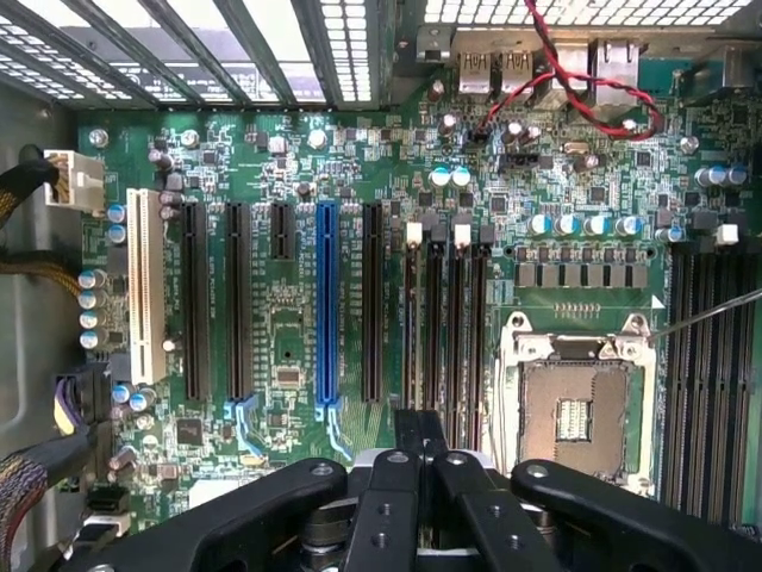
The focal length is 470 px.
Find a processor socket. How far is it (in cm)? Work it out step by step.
Pixel: (574, 411)
Edges: (487, 401), (653, 404)
Size in the image = sqrt((653 - 487)**2 + (404 - 401)**2) = 166 px
Real size ~ 8.0 cm
Depth = focal length * real size / size in the image = 470 * 8.0 / 166 = 22.7 cm
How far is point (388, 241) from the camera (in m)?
0.219
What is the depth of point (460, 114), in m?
0.214
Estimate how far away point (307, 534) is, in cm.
9.8
